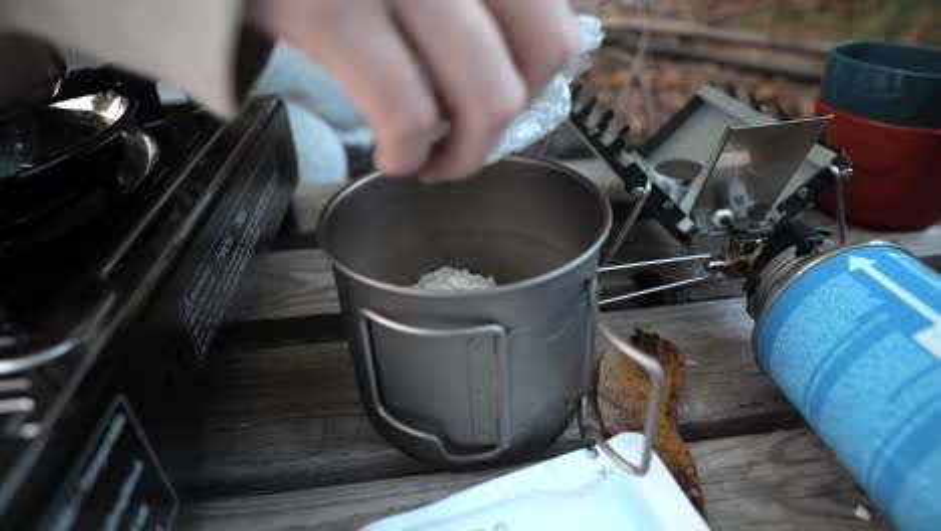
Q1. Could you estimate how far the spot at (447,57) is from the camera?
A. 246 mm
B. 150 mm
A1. A.

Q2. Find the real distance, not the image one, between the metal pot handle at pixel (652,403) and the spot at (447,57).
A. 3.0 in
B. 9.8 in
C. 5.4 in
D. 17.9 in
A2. C.

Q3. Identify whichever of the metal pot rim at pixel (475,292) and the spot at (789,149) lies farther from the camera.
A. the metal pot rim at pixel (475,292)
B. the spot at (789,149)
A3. B.

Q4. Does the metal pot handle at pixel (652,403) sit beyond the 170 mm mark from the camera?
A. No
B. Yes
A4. B.

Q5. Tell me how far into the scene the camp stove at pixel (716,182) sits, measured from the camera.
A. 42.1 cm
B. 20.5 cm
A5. A.

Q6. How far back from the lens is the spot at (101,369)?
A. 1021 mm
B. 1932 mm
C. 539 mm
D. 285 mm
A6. D.

